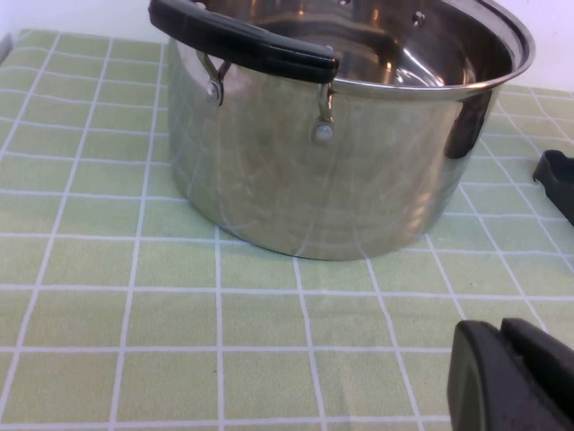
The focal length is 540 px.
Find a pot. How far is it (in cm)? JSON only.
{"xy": [342, 135], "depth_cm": 27.2}
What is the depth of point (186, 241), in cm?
34.6
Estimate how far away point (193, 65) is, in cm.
27.6
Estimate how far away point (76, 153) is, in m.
0.400
